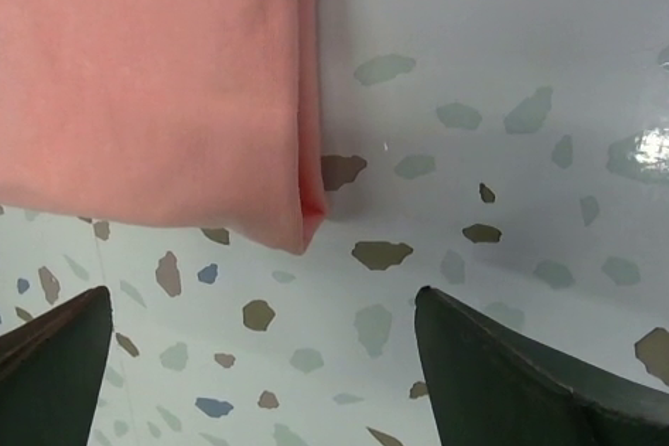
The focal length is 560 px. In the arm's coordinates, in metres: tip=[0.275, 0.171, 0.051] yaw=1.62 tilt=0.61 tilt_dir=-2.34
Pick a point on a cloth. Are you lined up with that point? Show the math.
Cloth: pixel (91, 51)
Spot straight below the gripper: (318, 238)
Gap right in the image ≈ -0.066 m
Gap up in the image ≈ 0.058 m
Image right, in the arm's axes = (cos(yaw), sin(yaw)) = (cos(1.62), sin(1.62)) = (-0.049, 0.999)
Image up, in the arm's axes = (-sin(yaw), cos(yaw)) = (-0.999, -0.049)
Move = gap right × image right + gap up × image up = -0.066 × (-0.049, 0.999) + 0.058 × (-0.999, -0.049) = (-0.055, -0.069) m
Target = tip + move = (0.275, 0.171) + (-0.055, -0.069) = (0.220, 0.102) m
Distance to move = √((-0.055)² + (-0.069)²) = 0.088 m
Lined up (within 0.02 m)? 0.088 ≥ 0.02, so no
